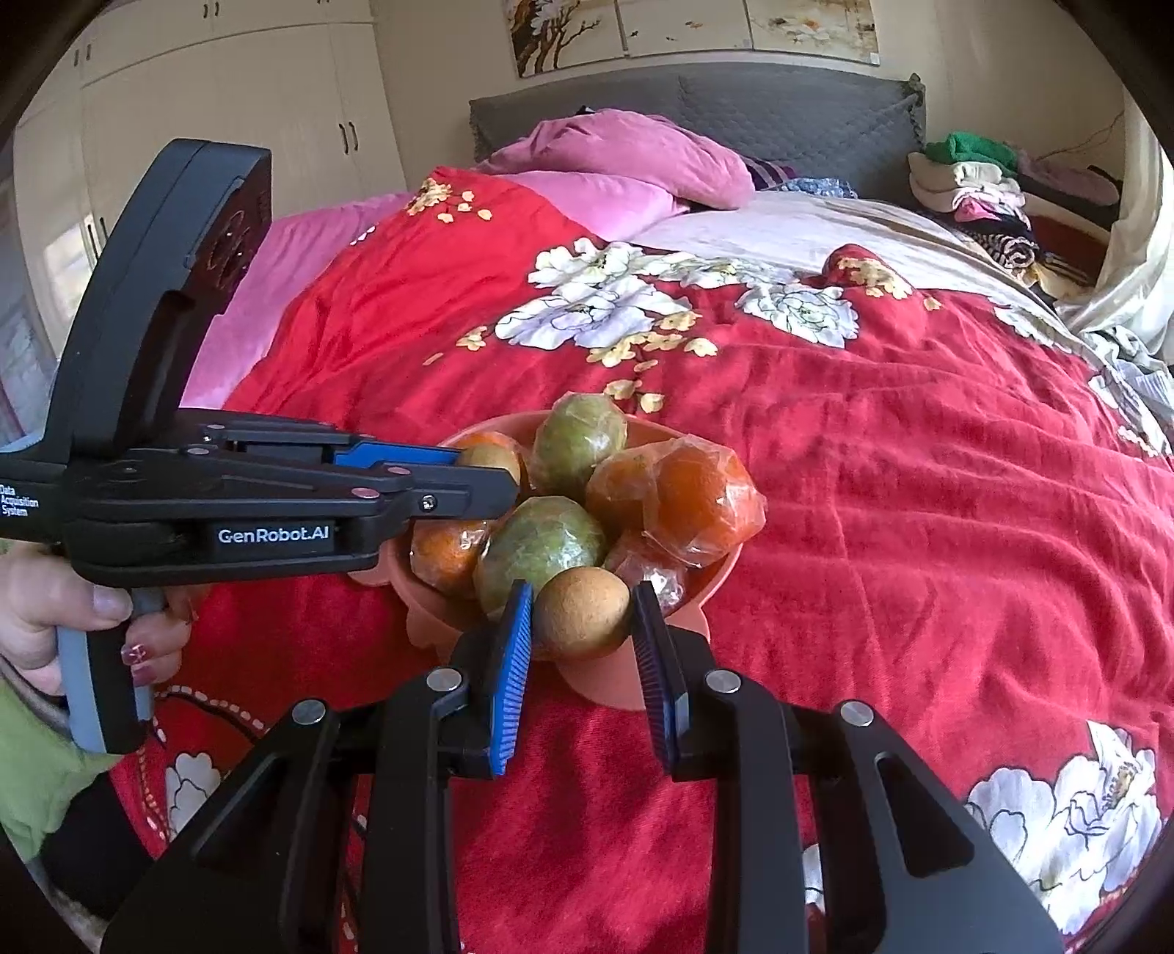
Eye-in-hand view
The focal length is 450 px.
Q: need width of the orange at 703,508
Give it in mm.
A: 36 millimeters.
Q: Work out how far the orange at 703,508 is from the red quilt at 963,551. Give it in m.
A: 0.116 meters.
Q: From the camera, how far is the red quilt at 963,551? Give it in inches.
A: 5.0 inches.
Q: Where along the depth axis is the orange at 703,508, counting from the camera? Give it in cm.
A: 12.7 centimeters.
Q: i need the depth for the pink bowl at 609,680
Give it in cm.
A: 12.0 centimeters.
